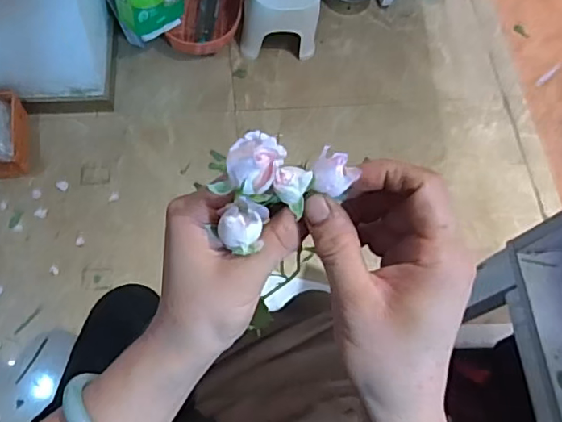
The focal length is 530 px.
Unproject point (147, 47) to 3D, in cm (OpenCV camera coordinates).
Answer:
(-38.6, -46.3, 144.9)

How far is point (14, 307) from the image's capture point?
1.144 m

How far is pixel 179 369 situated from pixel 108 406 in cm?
4.7

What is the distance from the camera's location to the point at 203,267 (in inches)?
10.62

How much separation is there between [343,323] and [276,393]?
294 mm

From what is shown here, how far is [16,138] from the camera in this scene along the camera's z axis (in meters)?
1.207

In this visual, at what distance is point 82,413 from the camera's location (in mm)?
297

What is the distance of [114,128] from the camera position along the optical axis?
4.376ft

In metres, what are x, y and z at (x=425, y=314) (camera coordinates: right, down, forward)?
(0.060, 0.045, 0.250)

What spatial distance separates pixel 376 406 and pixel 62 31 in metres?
1.118

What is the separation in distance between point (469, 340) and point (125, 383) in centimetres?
111.0

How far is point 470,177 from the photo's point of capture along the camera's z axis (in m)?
1.487

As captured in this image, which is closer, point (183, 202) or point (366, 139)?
point (183, 202)

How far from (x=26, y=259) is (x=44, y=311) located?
0.136m

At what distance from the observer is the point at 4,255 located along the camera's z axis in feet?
3.887

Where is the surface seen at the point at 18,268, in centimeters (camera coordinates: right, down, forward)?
(-62.7, 13.8, 118.0)

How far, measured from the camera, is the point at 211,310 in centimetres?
27.1

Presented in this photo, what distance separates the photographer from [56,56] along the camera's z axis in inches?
46.67

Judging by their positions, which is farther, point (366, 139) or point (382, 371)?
point (366, 139)

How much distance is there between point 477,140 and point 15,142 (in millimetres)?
1185

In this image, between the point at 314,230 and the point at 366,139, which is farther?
the point at 366,139
